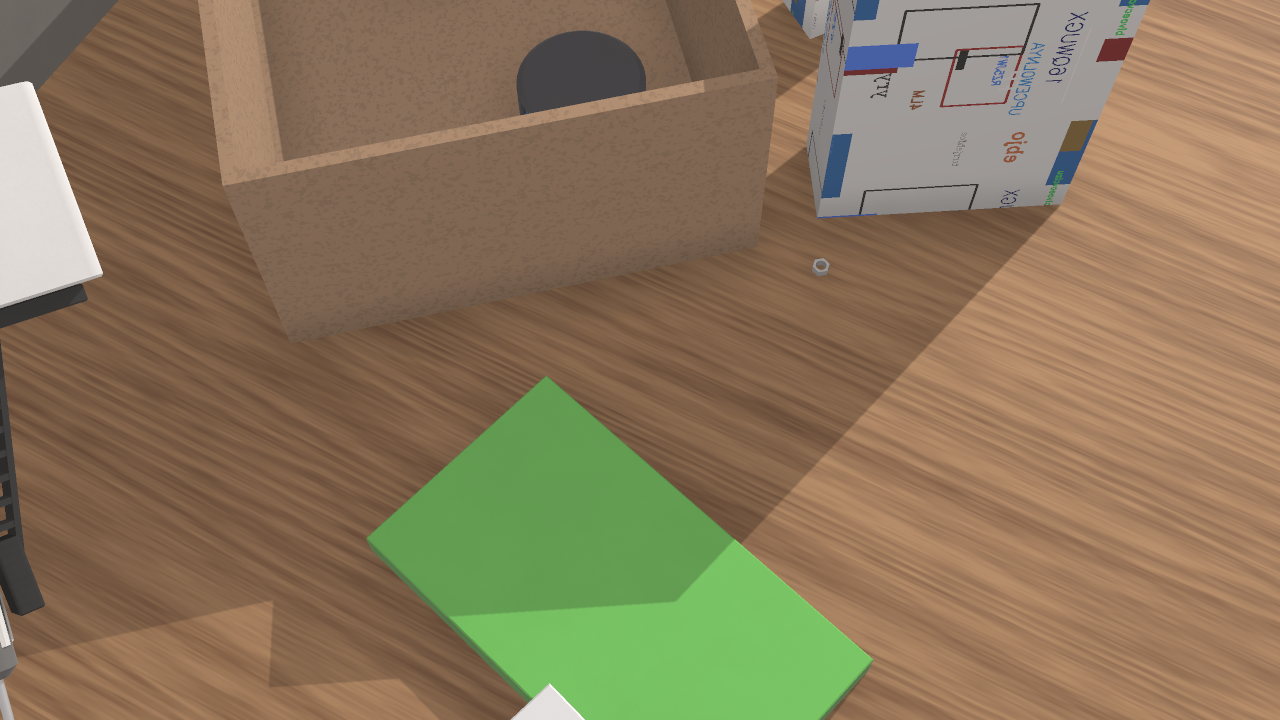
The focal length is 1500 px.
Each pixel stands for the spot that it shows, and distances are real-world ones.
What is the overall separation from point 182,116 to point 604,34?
0.290 metres

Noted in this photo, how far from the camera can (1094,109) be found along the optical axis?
0.885m

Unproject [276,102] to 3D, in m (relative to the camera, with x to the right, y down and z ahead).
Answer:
(-0.246, -0.174, 1.012)

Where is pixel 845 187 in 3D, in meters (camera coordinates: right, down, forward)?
(0.129, -0.108, 0.940)

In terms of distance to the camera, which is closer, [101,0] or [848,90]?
[848,90]

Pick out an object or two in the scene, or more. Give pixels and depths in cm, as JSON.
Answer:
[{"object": "box", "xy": [608, 580], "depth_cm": 83.2}]

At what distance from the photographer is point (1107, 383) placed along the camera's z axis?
91.3 cm

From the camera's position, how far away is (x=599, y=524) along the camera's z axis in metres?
0.848

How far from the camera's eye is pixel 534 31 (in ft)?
3.412

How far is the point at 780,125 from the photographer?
1.005 meters

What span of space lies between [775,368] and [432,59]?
329 millimetres

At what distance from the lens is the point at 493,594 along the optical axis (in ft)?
2.718

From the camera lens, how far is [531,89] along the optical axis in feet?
3.190

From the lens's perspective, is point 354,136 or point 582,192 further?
point 354,136

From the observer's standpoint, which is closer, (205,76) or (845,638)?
(845,638)

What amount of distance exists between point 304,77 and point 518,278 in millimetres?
231

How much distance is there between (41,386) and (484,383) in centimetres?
27.0

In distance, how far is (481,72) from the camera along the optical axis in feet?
3.357
